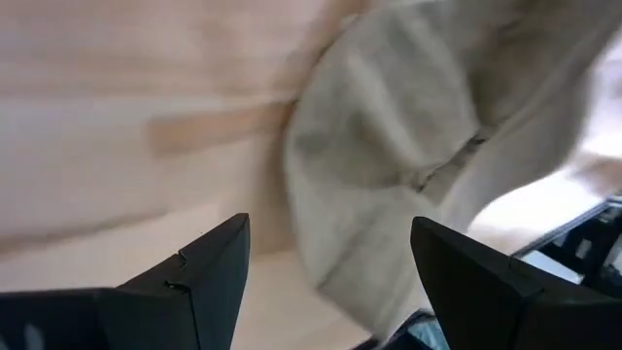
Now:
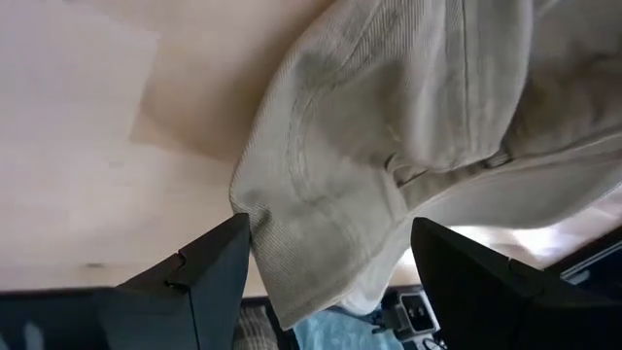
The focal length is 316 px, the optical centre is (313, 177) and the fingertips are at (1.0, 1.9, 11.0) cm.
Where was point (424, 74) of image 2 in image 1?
[379, 110]
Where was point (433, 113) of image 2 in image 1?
[405, 129]
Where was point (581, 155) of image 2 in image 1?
[544, 97]
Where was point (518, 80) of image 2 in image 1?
[451, 76]
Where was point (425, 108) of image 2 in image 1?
[396, 130]
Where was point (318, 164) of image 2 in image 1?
[344, 207]
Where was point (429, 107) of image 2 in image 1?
[399, 128]
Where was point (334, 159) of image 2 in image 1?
[355, 196]
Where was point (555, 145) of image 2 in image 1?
[517, 102]
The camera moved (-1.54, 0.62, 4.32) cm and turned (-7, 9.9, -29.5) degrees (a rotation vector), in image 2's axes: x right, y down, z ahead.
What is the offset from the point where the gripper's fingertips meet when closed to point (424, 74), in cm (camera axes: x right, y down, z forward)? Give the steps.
Match in image 1: (379, 110)
Lens distortion: small
With the camera's turn undone = (379, 110) rotated by (7, -9.9, 29.5) degrees = (361, 101)
Parallax in x = 361 - 424 = -63 px
Pixels from centre = 361 - 313 = 48 px
Depth = (focal length * move right - pixels from centre * move ahead) / parallax = (316 * (-1.54) - 48 * 4.32) / (-63) = (-486.64 - 207.36) / (-63) = -694 / (-63) = 11.0 cm
Right of the camera = (x - centre x) * depth / focal length = (424 - 313) * 11.0 / 316 = 3.9 cm
Down from the camera = (y - centre y) * depth / focal length = (74 - 177) * 11.0 / 316 = -3.6 cm
Offset = (right, down, depth) - fingertips = (3.9, -3.6, 11.0) - (1.0, 1.9, 11.0) = (2.9, -5.5, 0.0) cm
Between the fingers? no
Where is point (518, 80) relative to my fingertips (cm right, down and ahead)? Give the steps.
Match in image 1: (451, 76)
Lens distortion: small
With the camera's turn undone = (451, 76) rotated by (7, -9.9, 29.5) degrees = (435, 108)
Parallax in x = 435 - 518 = -83 px
Pixels from centre = 435 - 313 = 122 px
Depth = (focal length * move right - pixels from centre * move ahead) / parallax = (316 * (-1.54) - 122 * 4.32) / (-83) = (-486.64 - 527.04) / (-83) = -1013.68 / (-83) = 12.2 cm
Right of the camera = (x - centre x) * depth / focal length = (518 - 313) * 12.2 / 316 = 7.9 cm
Down from the camera = (y - centre y) * depth / focal length = (80 - 177) * 12.2 / 316 = -3.7 cm
Offset = (right, down, depth) - fingertips = (7.9, -3.7, 12.2) - (1.0, 1.9, 11.0) = (6.9, -5.6, 1.2) cm
Between the fingers? no
